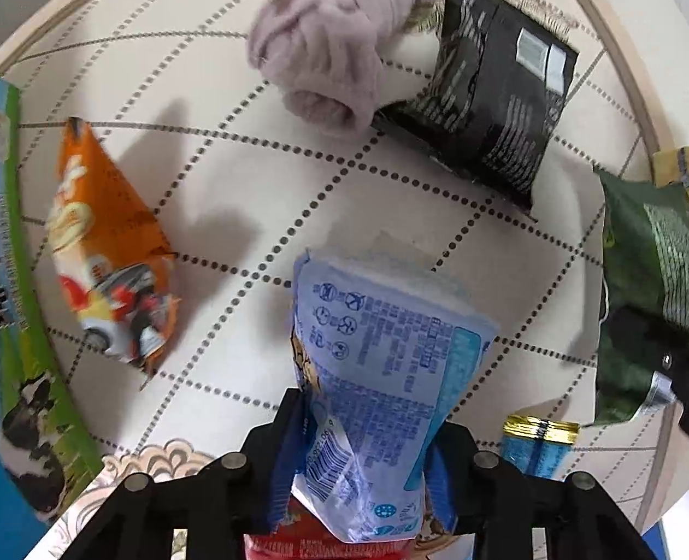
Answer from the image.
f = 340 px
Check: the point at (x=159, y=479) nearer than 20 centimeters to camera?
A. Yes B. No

A

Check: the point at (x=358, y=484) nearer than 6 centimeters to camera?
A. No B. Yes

A

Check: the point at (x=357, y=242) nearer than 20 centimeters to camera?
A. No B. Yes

B

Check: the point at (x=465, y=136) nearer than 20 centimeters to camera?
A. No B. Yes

B

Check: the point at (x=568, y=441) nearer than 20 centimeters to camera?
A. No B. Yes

B

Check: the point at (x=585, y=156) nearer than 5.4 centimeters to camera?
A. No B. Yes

A

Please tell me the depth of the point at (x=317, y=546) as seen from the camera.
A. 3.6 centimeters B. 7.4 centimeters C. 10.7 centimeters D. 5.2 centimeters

C

